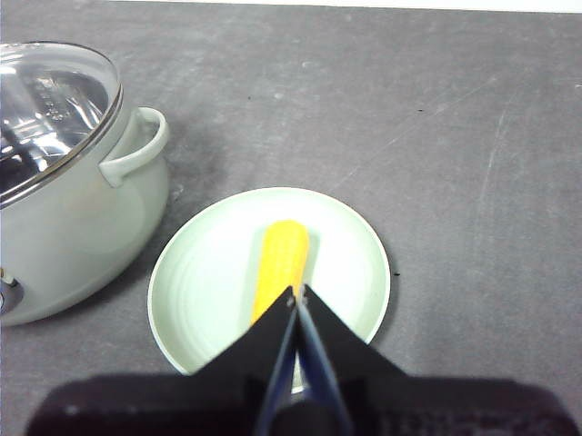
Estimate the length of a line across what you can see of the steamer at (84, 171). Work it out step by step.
Real size ≈ 23.1 cm
Endpoints: (84, 46), (84, 299)
Apparent size = 299 - 46 = 253 px
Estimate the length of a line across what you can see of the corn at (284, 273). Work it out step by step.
Real size ≈ 3.9 cm
Endpoints: (257, 269), (303, 277)
Apparent size = √((303 - 257)² + (277 - 269)²) = 47 px
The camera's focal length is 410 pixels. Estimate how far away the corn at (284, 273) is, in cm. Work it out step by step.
Depth = focal length · real size / apparent size = 410 · 3.9 / 47 = 34.0 cm
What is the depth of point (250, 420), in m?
0.062
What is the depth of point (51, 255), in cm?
29.8
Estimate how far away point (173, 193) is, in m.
0.453
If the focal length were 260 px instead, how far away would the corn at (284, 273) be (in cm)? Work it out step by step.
Depth = focal length · real size / apparent size = 260 · 3.9 / 47 = 21.6 cm
